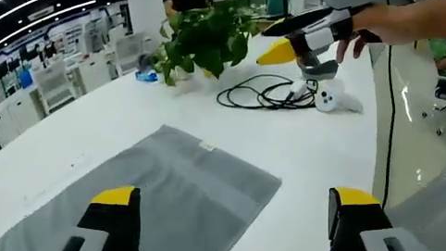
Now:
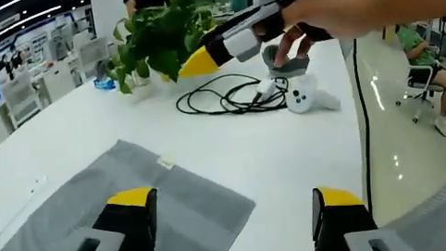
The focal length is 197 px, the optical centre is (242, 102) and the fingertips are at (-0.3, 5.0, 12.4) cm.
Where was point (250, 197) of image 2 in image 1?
[278, 177]
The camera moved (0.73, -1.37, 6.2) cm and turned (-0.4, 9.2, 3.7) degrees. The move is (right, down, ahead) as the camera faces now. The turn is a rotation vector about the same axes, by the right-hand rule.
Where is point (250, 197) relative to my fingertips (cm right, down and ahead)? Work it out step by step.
In image 1: (278, 177)
Lens distortion: too large to triangulate
Estimated depth ~ 26.4 cm
Right of the camera ~ 1.2 cm
Down from the camera ~ 14.0 cm
Offset = (right, down, depth) - fingertips = (1.2, 14.0, 26.4) - (-0.3, 5.0, 12.4) = (1.5, 9.0, 14.0) cm
Would the fingertips close on that exact spot? no
